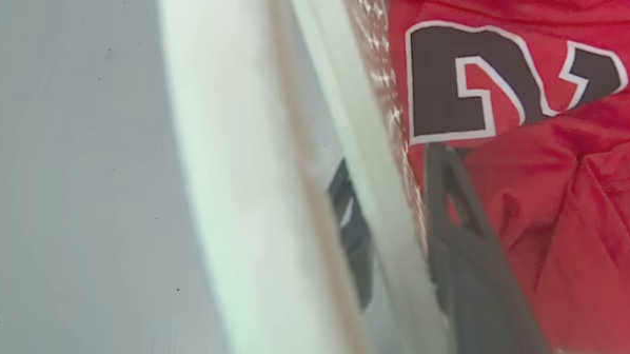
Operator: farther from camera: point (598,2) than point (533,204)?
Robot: No.
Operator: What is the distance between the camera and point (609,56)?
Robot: 17.8cm.
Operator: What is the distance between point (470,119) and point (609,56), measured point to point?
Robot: 5.9cm.
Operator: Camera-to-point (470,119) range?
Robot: 19.1cm.
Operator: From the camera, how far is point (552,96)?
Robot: 18.3cm.
